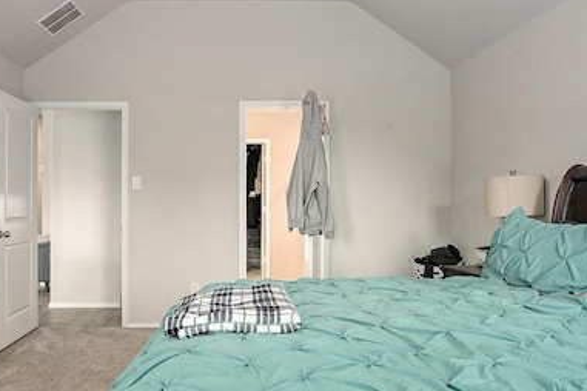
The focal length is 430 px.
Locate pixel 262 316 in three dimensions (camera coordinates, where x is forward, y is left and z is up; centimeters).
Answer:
(140, 11, -40)

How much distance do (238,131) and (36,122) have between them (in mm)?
1867

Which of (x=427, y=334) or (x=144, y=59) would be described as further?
(x=144, y=59)

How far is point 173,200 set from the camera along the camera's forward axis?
403 centimetres

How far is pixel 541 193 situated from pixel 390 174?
1421mm

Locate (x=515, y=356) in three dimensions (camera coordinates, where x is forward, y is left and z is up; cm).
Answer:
(121, -59, -44)

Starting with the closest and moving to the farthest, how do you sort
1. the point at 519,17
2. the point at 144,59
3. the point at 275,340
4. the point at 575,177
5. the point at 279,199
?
the point at 275,340 → the point at 575,177 → the point at 519,17 → the point at 144,59 → the point at 279,199

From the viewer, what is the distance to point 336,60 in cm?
429

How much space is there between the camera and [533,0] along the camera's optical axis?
10.3 feet

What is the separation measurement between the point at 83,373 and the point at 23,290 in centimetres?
126

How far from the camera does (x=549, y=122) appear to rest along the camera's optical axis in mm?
3159

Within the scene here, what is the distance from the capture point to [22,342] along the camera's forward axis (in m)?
3.36

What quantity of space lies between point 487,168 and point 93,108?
3617mm

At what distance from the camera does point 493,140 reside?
3.77 meters

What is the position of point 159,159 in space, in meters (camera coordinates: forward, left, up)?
(4.02, 1.31, 0.34)

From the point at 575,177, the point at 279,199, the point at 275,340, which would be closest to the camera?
the point at 275,340

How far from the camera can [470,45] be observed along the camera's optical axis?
3.94m

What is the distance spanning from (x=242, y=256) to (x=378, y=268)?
1336mm

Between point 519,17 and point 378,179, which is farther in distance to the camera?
point 378,179

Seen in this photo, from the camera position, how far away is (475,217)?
158 inches

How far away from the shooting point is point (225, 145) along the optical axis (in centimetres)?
410

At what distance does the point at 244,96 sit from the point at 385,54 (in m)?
1.44
